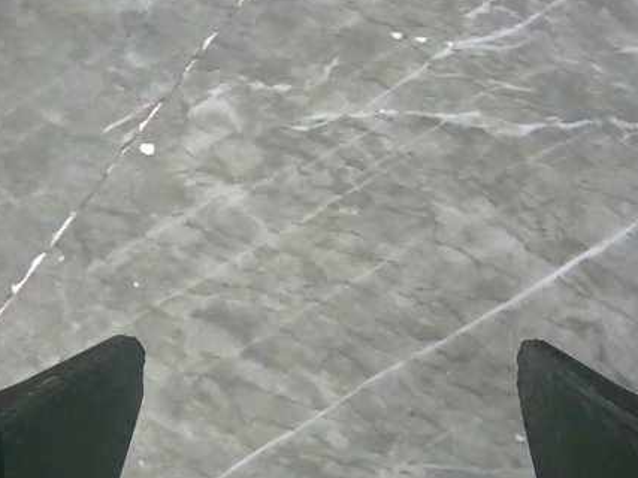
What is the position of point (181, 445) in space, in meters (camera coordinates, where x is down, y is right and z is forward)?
(0.087, -0.057, 0.271)

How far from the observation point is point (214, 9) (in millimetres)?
304

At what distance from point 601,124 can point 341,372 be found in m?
0.15

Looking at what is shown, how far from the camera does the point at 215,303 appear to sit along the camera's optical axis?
0.917ft

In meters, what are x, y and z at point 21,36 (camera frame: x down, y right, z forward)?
(-0.095, -0.139, 0.315)

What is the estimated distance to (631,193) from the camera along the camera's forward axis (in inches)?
10.40

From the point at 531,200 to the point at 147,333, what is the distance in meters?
0.17

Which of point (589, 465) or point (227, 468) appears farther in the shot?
point (227, 468)

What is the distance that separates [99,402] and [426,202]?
0.587 feet

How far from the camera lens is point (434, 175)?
0.28 meters

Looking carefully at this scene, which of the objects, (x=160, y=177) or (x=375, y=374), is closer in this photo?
(x=375, y=374)

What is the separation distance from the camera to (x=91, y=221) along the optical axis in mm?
294

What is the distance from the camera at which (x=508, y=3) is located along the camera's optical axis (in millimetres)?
286

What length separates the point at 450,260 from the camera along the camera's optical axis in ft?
0.88

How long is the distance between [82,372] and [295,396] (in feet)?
0.51

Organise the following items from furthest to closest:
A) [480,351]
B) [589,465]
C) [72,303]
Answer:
[72,303] > [480,351] > [589,465]

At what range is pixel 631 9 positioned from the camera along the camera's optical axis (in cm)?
27.8

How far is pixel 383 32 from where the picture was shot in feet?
0.96

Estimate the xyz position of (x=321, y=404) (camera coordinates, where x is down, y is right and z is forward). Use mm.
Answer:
(69, 1, 266)

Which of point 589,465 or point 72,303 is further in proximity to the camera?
point 72,303

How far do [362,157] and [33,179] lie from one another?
0.490 feet

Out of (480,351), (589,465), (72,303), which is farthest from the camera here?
(72,303)

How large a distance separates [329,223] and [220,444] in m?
0.10
